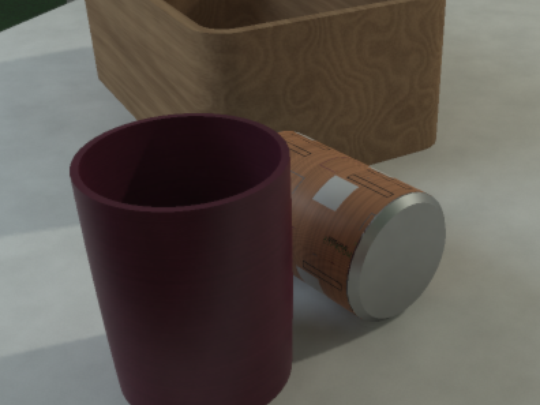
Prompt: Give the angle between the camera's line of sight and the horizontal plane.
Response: approx. 30 deg

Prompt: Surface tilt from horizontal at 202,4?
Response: approx. 90 deg

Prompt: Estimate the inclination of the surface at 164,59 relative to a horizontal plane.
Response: approx. 90 deg

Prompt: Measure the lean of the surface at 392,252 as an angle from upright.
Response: approx. 0 deg

